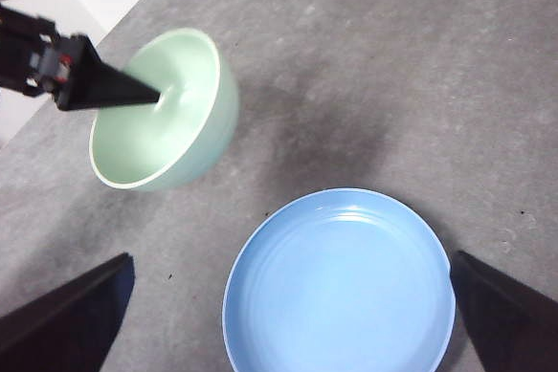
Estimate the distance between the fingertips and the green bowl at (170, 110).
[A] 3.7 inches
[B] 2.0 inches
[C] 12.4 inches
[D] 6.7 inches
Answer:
C
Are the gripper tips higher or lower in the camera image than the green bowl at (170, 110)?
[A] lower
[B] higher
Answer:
A
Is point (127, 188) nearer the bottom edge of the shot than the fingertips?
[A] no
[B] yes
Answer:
A
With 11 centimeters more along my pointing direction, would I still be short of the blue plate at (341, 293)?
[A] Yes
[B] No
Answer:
A
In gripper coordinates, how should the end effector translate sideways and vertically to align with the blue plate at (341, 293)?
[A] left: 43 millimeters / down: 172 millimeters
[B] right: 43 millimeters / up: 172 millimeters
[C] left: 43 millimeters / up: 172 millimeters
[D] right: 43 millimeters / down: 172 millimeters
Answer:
D
